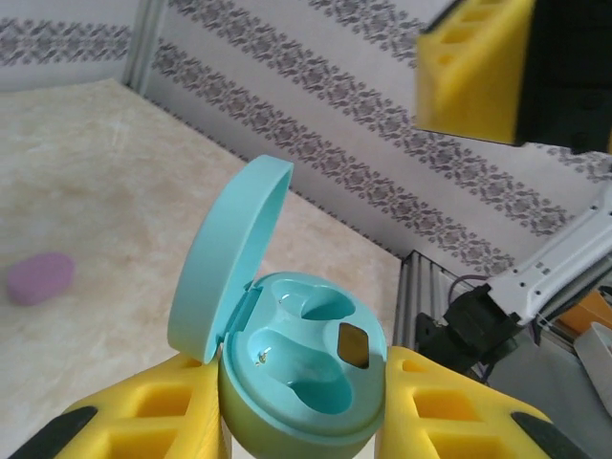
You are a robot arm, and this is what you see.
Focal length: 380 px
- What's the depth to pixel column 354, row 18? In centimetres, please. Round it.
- Around 67 centimetres.
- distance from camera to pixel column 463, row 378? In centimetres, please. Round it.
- That's 7 centimetres.
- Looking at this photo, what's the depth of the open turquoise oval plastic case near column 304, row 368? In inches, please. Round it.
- Approximately 3 inches.
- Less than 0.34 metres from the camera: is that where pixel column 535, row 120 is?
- yes
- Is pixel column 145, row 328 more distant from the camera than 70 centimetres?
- no
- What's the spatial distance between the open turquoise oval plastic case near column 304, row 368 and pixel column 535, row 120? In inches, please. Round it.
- They're about 6 inches apart.
